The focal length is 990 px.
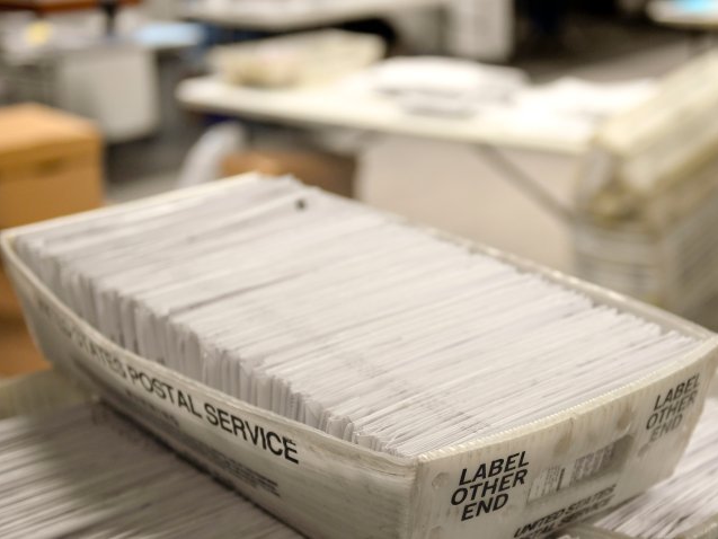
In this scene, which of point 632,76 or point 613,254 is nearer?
point 613,254

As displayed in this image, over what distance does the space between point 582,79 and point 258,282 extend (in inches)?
264

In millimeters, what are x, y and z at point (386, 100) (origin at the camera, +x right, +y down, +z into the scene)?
(92, -569, 3337)

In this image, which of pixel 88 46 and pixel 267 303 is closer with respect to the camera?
pixel 267 303

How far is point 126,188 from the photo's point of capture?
16.9ft

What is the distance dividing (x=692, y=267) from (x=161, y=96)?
194 inches

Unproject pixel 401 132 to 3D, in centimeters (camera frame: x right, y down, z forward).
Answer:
(13, -42, 304)

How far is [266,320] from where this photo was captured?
92 centimetres

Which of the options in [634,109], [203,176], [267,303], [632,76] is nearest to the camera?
[267,303]

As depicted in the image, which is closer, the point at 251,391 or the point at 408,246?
the point at 251,391

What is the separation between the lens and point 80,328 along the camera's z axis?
97 cm

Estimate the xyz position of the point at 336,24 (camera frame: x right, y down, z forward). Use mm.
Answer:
(-190, -2072, 8370)

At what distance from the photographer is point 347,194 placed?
361 cm

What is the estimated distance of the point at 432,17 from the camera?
8184 millimetres

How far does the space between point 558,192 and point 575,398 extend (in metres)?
4.34

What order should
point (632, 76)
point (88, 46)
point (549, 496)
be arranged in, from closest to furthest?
point (549, 496)
point (88, 46)
point (632, 76)

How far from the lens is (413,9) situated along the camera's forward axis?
8.25 meters

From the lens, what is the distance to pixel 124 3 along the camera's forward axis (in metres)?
7.34

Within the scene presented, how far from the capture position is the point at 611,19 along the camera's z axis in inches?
394

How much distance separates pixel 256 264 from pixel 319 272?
7cm

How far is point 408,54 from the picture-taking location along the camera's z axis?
823 cm

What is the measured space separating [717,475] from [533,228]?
360 centimetres

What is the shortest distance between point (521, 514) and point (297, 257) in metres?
0.39
